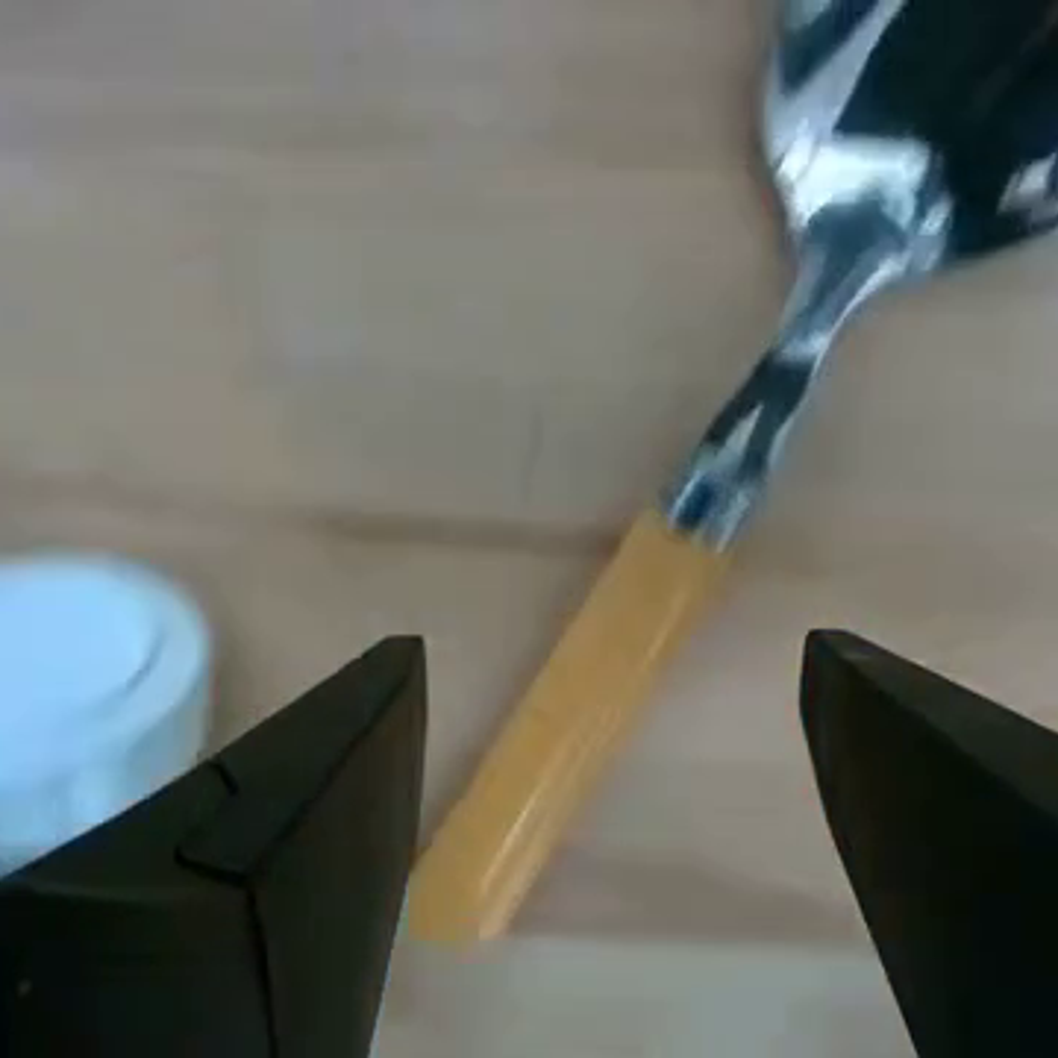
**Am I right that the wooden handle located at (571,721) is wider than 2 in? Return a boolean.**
False

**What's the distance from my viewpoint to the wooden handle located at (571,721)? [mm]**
146

